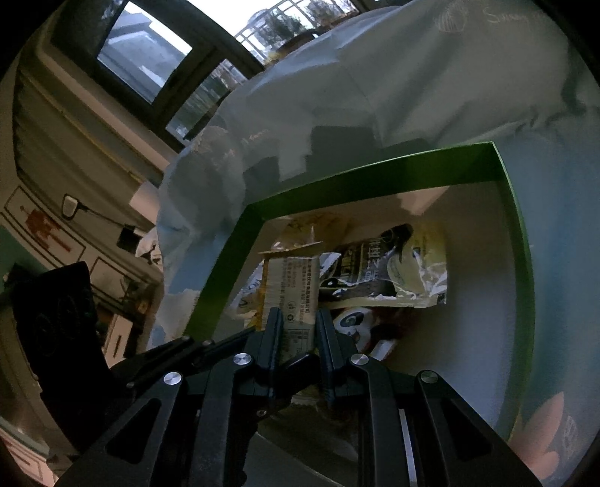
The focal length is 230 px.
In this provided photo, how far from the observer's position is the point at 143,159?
101.4 cm

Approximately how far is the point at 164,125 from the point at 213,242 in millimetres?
1042

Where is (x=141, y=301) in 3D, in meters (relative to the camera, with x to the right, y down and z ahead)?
(-1.577, 0.458, 1.916)

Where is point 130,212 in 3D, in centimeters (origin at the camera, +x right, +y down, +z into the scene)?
(-112.8, -28.6, 123.6)

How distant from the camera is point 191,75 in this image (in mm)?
746

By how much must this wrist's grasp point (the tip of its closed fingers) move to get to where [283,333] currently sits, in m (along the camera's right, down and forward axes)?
(-0.009, 0.006, -0.009)

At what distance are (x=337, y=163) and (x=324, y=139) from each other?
0.045 metres

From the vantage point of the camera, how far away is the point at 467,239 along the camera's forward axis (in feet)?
0.477

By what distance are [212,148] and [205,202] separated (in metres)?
0.144

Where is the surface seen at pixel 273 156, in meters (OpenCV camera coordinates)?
(-0.043, -0.169, 0.369)

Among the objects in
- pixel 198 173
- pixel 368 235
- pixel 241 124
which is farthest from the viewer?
pixel 198 173

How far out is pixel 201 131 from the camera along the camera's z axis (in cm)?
41.9

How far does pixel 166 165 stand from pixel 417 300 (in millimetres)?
1377

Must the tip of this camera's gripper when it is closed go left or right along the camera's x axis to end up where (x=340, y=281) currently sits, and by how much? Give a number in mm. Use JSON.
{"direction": "right", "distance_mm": 32}

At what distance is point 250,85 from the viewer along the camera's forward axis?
0.347m

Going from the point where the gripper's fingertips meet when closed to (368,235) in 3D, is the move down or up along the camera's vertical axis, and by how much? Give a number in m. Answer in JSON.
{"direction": "up", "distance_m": 0.055}

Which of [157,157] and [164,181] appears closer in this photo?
[164,181]

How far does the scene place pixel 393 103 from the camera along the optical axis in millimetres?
243

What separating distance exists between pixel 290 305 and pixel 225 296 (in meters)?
0.148

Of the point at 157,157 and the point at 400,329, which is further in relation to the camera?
the point at 157,157

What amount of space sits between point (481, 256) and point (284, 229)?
0.203 metres

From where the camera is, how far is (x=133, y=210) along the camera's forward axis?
1.210 m

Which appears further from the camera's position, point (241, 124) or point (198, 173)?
point (198, 173)

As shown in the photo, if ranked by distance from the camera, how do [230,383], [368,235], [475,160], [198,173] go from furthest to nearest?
[198,173] → [368,235] → [475,160] → [230,383]

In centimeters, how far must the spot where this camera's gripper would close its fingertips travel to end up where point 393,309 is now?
6.0

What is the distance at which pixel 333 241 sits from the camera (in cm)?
21.8

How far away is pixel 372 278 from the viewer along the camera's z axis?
16.1 centimetres
